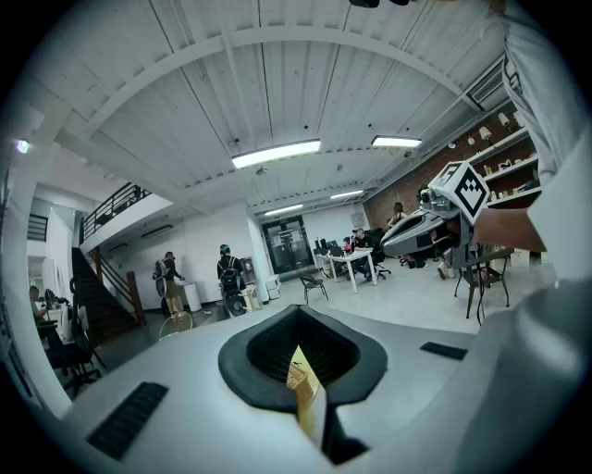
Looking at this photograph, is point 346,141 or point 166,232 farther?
point 166,232

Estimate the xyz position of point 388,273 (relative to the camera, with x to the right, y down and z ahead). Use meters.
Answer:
(2.306, 0.938, 3.076)

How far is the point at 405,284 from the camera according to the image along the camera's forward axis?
218.4 cm

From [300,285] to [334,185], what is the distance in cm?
344.7

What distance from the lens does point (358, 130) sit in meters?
1.983

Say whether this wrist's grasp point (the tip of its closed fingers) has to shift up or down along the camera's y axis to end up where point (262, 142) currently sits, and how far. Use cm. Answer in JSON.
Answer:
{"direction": "up", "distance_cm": 149.7}

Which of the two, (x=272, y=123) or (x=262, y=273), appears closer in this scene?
(x=272, y=123)

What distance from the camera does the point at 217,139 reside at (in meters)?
1.547

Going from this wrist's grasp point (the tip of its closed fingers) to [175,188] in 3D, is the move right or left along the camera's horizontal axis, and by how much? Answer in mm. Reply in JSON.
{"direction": "left", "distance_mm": 2255}

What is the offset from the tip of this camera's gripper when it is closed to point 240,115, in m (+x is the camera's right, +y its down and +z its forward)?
(-0.685, -1.517, 1.194)

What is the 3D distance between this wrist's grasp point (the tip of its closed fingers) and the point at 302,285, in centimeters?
442.8

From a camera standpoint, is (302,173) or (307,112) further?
(302,173)

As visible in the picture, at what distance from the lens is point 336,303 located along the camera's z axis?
2494 millimetres

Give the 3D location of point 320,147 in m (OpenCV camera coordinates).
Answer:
(0.460, -1.674, 2.355)

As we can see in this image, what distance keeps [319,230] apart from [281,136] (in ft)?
11.645

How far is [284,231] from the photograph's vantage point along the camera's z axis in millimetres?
5013

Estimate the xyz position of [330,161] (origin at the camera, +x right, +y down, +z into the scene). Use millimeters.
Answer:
(706, -1529, 2610)

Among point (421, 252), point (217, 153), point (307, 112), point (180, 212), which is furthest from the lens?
point (180, 212)

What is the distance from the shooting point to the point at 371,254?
2.918 m

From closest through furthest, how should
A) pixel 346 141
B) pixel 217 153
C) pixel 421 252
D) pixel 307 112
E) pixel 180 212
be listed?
pixel 421 252 < pixel 307 112 < pixel 217 153 < pixel 346 141 < pixel 180 212

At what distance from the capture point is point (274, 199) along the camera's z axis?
14.065ft

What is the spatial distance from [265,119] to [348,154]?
1903 mm

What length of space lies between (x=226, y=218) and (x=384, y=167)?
483.6cm

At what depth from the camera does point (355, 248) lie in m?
3.112

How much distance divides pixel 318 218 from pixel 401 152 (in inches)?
129.49

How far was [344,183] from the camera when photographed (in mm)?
4419

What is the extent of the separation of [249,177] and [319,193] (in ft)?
8.713
